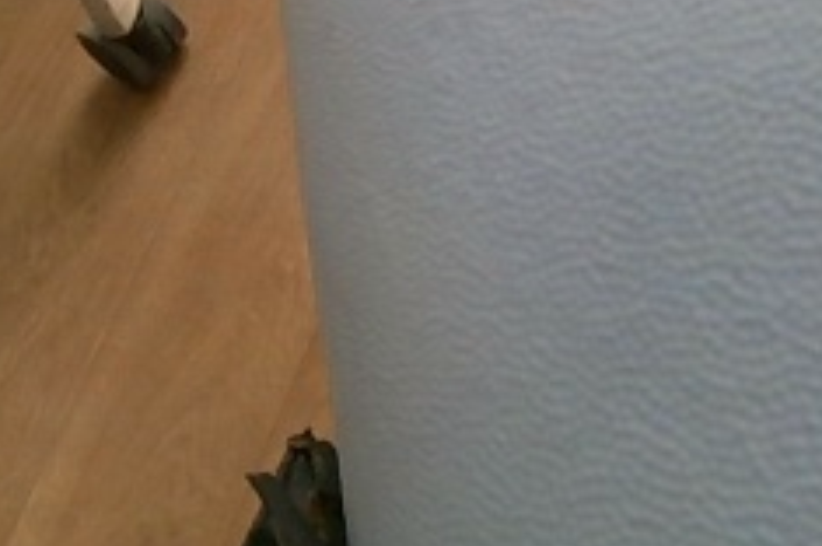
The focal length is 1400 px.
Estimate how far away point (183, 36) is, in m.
0.772
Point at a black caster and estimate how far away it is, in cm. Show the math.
Pixel: (145, 54)
Endpoints: (106, 71), (170, 7)
Size in the image = sqrt((170 - 106)**2 + (71 - 7)**2) = 91 px
Physical size ~ 4.9 cm
Distance from the camera = focal length * physical size / size in the image = 1400 * 4.9 / 91 = 75.4 cm
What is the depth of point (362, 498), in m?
0.074
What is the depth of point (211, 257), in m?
0.686
